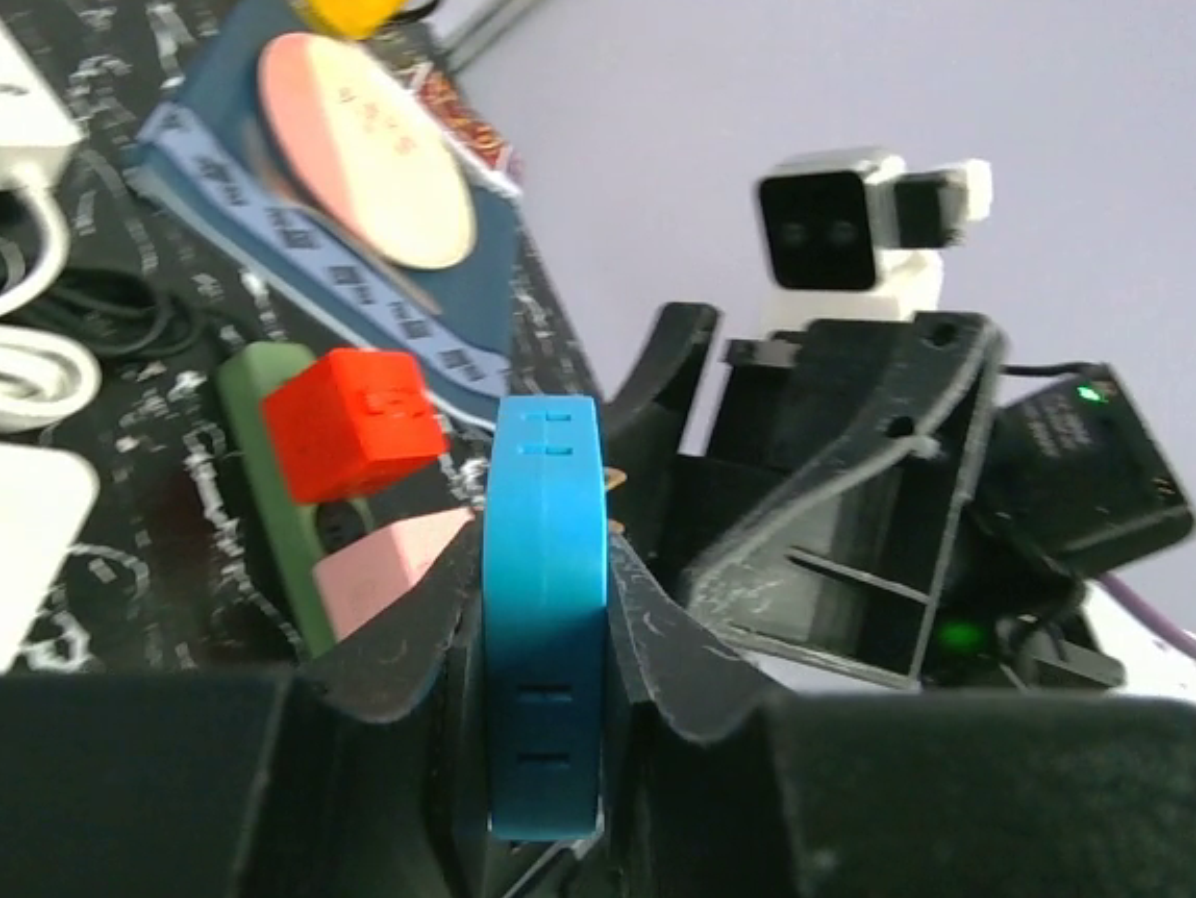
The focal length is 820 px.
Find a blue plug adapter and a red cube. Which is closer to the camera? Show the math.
Blue plug adapter: pixel (542, 513), depth ≈ 11.1 cm
Red cube: pixel (355, 419), depth ≈ 38.3 cm
Compare the depths: 11.1 < 38.3
Closer to the camera: blue plug adapter
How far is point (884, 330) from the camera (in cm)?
24.1
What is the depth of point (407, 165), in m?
0.682
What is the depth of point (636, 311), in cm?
84.3
